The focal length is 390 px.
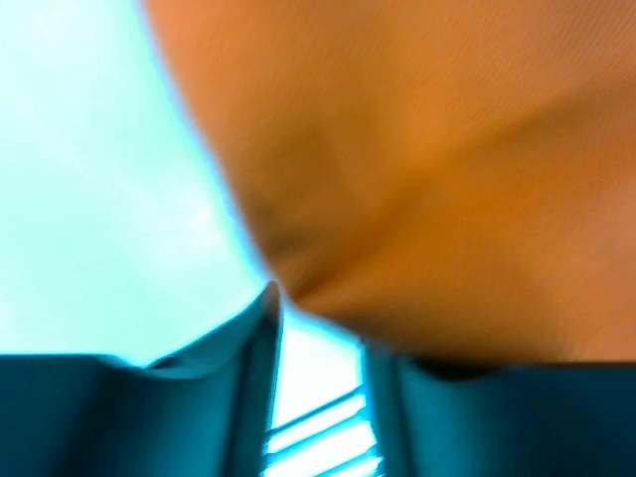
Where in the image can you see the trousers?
(427, 169)

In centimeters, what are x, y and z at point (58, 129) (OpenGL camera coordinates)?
(-13.0, 5.4, -18.9)

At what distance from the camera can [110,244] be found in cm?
20.7

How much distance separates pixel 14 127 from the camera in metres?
0.19

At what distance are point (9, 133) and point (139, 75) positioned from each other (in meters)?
0.07

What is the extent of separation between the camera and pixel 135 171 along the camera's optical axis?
195 millimetres

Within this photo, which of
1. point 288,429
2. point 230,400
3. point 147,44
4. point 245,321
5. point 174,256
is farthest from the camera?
point 288,429

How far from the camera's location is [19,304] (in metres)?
0.22

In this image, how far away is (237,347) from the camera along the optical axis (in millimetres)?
85

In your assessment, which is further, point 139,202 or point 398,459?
point 139,202

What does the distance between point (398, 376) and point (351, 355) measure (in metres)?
0.15

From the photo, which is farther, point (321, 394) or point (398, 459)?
point (321, 394)

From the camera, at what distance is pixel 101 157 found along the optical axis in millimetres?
193

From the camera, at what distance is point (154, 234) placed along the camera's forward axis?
20.5cm

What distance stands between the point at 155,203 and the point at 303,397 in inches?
5.64

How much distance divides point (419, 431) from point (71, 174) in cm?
20.4

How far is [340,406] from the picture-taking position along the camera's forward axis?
243 millimetres

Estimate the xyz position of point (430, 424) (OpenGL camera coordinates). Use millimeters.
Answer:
(17, -29, -61)
